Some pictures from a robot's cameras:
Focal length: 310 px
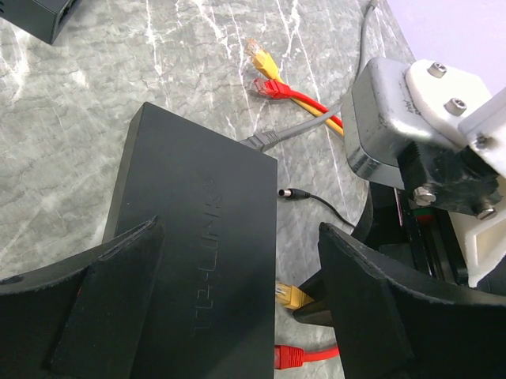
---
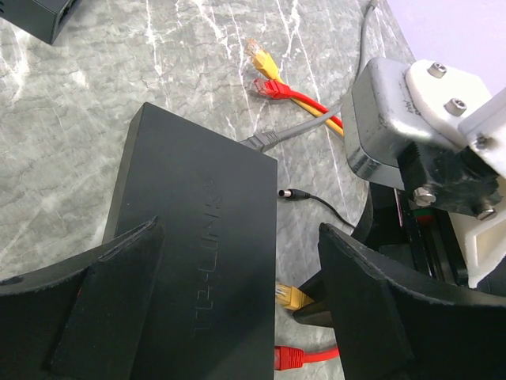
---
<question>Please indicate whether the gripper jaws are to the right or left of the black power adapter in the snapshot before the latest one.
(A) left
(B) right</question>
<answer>B</answer>
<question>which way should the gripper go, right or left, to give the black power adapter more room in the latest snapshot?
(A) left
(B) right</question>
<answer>B</answer>
